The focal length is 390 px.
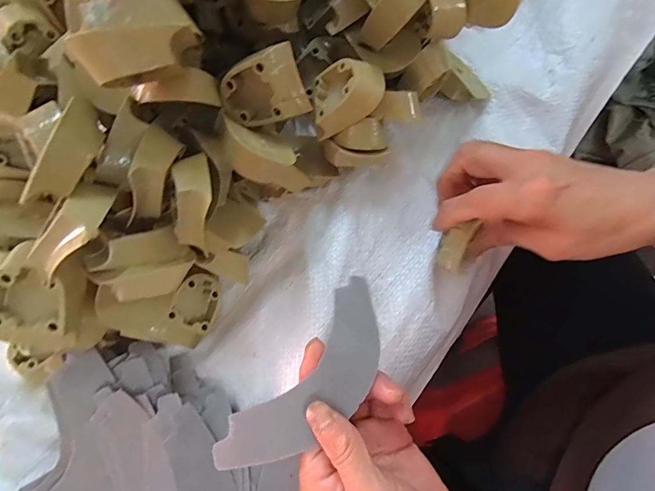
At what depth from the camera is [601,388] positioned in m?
0.33

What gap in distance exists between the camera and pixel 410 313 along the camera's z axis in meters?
0.27

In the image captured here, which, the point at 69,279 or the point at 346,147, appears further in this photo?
the point at 346,147

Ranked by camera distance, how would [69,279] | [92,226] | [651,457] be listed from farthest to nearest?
[651,457] > [69,279] > [92,226]

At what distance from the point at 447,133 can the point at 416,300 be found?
14.5 cm

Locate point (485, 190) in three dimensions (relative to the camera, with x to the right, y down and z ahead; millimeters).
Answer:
(93, -33, 228)

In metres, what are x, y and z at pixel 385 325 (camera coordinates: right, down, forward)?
(0.040, 0.056, 0.270)

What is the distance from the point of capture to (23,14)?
0.26 metres

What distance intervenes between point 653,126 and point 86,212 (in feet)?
3.47

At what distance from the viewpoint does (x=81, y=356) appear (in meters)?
0.24

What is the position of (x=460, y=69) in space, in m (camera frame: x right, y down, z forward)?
(0.108, -0.144, 0.317)

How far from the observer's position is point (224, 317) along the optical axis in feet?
0.95

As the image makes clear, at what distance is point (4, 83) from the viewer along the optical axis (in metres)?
0.22

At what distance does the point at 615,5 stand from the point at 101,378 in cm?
48.1

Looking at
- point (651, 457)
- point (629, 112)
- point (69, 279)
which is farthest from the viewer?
point (629, 112)

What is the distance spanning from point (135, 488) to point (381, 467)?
0.15 meters

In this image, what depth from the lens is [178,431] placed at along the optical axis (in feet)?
0.76

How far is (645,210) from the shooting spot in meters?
0.21

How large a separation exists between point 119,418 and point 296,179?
190mm

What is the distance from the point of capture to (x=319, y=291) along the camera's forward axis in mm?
269

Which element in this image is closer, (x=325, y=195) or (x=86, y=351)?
(x=86, y=351)

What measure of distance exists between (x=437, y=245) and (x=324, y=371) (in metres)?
0.13
